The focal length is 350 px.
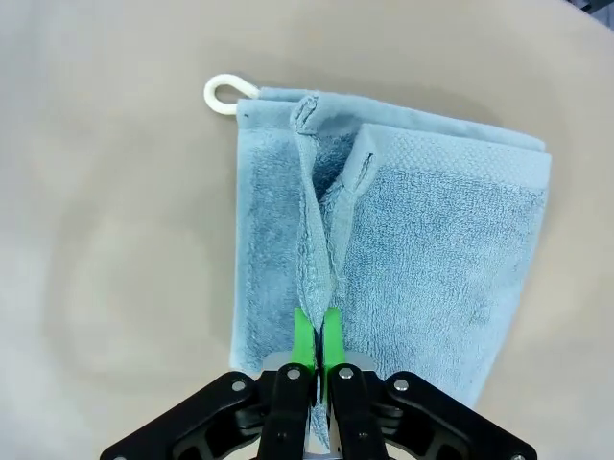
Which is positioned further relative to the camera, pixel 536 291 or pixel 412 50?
pixel 536 291

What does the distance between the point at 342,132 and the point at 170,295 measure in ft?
0.474

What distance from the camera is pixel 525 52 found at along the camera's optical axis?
0.553ft

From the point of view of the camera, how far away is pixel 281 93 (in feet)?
0.559

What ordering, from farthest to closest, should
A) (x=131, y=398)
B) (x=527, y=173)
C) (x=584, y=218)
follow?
(x=131, y=398) > (x=584, y=218) > (x=527, y=173)

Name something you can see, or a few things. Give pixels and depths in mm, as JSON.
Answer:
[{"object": "towel", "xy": [432, 249], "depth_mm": 174}]

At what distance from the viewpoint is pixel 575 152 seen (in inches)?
7.38

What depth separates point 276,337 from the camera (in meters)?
0.191

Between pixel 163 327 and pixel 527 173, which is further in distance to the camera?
pixel 163 327

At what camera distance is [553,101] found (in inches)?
6.99

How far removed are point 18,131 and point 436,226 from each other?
0.274m

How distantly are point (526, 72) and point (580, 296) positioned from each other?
0.182 metres

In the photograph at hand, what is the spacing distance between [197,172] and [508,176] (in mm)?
170

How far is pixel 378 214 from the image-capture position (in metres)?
0.167

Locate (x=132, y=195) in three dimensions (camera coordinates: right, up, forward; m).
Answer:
(-0.105, 0.026, 0.189)

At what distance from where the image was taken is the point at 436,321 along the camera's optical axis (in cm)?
18.9

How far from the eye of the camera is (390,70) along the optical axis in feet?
0.570

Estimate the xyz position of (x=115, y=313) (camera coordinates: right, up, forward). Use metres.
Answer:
(-0.134, -0.052, 0.212)
